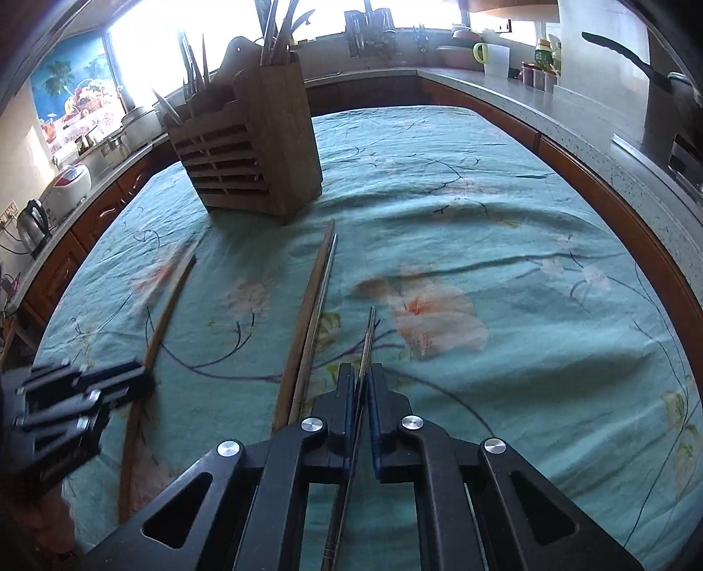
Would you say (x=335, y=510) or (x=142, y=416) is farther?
(x=142, y=416)

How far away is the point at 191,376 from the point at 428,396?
0.14 meters

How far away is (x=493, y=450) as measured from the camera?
6.1 cm

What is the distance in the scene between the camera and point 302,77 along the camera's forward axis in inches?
6.39

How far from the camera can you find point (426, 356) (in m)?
0.13

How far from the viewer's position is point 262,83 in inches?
5.47

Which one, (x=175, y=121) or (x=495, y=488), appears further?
(x=175, y=121)

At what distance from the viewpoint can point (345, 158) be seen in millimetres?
297

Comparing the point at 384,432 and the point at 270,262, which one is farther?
the point at 270,262

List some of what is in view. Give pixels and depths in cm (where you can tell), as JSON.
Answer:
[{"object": "floral teal cloth", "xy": [505, 229], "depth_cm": 17.9}, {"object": "metal chopstick", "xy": [367, 340], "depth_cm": 14.2}, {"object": "counter", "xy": [584, 118]}]

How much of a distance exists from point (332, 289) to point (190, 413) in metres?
0.12

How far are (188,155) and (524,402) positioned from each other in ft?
1.12

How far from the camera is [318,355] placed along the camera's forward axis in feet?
0.46

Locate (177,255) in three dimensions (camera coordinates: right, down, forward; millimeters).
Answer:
(-182, -46, 228)

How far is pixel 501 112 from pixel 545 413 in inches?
20.65

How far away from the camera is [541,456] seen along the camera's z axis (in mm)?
86

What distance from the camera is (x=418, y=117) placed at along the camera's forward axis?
1.291 feet

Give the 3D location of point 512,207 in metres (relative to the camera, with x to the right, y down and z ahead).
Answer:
(0.132, -0.080, 0.193)
